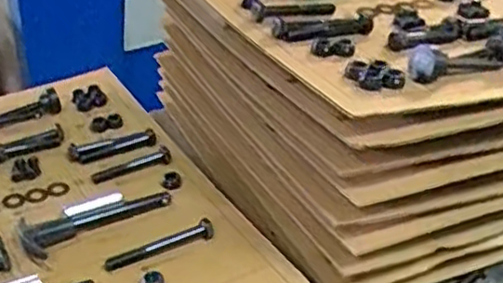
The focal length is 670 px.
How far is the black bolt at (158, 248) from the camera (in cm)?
52.6
